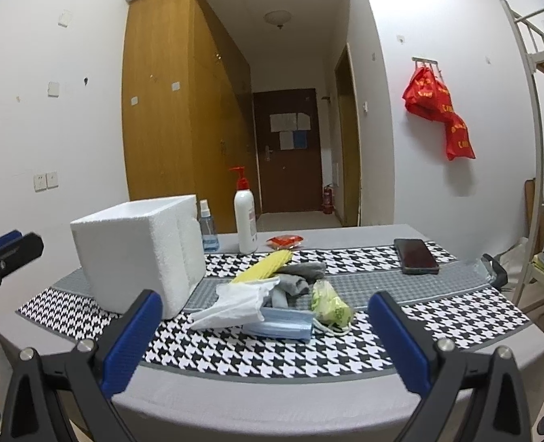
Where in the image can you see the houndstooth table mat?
[264,354]

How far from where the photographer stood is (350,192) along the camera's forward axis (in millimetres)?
2892

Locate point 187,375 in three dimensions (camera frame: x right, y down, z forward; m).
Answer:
(-0.093, 0.172, 0.226)

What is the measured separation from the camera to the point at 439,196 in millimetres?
1325

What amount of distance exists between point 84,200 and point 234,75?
2.303 meters

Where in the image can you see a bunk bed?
[538, 147]

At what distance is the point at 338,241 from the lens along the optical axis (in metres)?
0.602

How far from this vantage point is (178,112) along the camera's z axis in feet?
4.821

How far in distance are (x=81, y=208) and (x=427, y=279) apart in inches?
64.13

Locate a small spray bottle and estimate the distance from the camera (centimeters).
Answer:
(208, 229), 60.0 centimeters

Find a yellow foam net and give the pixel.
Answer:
(262,267)

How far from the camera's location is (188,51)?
1.355 meters

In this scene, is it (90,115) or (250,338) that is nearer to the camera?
(250,338)

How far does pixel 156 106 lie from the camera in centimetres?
146.8

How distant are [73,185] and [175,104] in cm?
85.6

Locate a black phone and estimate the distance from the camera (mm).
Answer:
(416, 256), 441 mm

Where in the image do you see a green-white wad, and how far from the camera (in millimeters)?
(331, 303), 295 millimeters

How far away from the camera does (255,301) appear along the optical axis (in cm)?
27.1

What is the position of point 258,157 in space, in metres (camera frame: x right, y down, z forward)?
(-0.216, -1.051, 3.988)

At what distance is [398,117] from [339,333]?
54.88 inches

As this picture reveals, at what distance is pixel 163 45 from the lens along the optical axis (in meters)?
1.340

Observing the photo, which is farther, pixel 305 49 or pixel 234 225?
pixel 305 49

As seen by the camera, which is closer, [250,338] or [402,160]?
[250,338]
